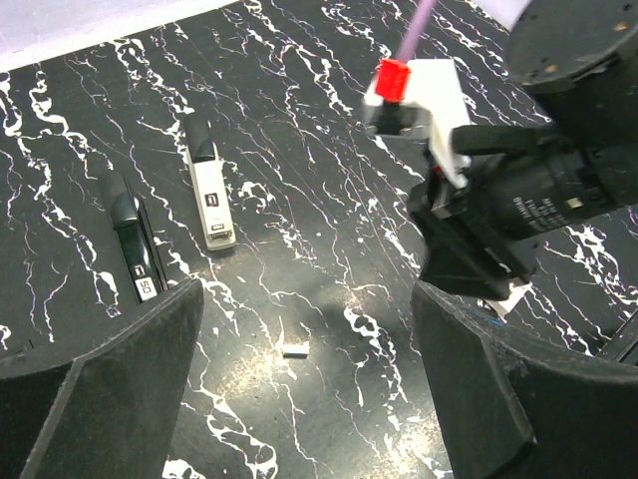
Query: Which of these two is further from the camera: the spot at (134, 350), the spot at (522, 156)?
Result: spot at (522, 156)
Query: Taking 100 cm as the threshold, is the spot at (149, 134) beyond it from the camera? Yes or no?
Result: no
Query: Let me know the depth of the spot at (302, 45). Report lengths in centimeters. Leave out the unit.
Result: 59.9
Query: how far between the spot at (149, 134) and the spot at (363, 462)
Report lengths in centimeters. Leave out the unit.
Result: 43.8
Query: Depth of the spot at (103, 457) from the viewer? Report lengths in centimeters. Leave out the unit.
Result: 7.9
